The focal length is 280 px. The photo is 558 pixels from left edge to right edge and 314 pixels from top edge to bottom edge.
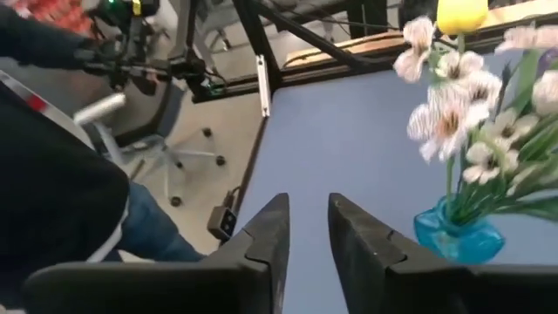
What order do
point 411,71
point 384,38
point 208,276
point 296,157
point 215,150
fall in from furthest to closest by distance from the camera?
point 215,150, point 384,38, point 296,157, point 411,71, point 208,276

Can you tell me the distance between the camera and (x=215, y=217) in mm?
487

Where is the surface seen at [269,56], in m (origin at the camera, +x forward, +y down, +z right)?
(0.714, -0.261, -0.032)

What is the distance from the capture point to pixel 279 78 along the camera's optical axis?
0.764 meters

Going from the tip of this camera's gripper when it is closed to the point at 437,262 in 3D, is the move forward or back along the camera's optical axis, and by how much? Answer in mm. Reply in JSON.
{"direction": "back", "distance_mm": 50}

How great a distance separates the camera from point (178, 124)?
2508 mm

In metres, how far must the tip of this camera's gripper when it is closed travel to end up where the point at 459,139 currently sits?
0.080

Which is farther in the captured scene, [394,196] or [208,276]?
[394,196]

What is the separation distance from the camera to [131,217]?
758 mm

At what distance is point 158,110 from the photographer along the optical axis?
1.579 metres

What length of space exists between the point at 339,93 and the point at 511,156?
0.522 meters

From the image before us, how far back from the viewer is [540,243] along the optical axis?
1.162 ft

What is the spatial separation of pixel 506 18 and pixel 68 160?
3.388 ft

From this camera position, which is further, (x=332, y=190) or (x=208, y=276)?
(x=332, y=190)

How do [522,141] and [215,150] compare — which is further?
[215,150]

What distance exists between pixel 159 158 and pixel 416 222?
6.652 ft

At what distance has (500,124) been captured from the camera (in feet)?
0.621

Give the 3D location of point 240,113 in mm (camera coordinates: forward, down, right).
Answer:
(2305, -370, -344)

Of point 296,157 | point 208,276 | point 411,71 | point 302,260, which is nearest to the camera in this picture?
point 208,276

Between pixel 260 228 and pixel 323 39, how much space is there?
0.666 m

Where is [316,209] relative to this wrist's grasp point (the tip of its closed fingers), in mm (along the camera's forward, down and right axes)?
(386, 70, 48)

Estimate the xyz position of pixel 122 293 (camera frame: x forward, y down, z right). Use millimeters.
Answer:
(35, 17, -20)

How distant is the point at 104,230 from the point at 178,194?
4.231 ft

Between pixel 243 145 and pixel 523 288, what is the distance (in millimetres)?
2020

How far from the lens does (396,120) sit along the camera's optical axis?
568mm

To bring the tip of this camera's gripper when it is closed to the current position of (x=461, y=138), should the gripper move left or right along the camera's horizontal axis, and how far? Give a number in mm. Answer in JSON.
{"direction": "right", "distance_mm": 73}

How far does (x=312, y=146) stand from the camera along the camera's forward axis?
59.9 cm
